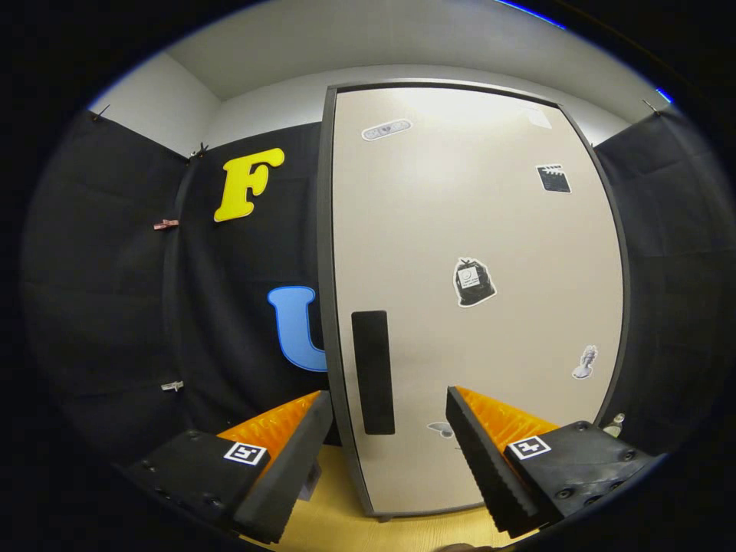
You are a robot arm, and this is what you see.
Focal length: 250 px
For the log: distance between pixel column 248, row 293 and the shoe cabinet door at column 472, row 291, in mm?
699 mm

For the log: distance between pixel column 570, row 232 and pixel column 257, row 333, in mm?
800 mm

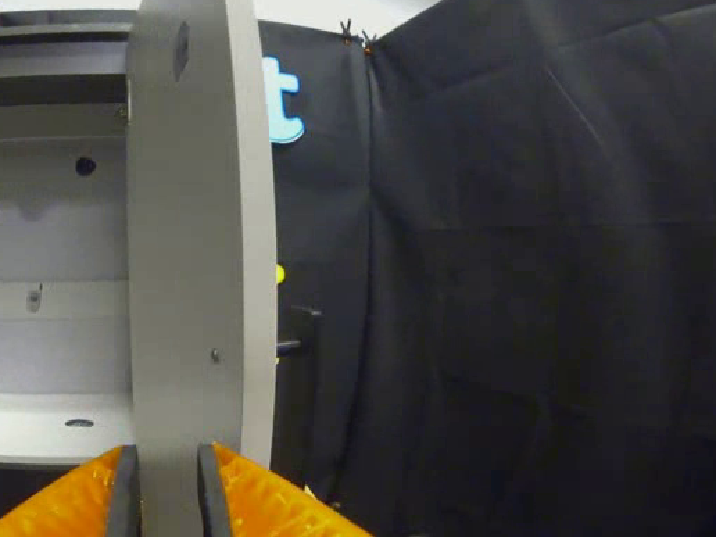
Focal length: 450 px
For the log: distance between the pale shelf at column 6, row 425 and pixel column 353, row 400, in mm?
847 mm

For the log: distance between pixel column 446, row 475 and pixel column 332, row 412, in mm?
360 mm

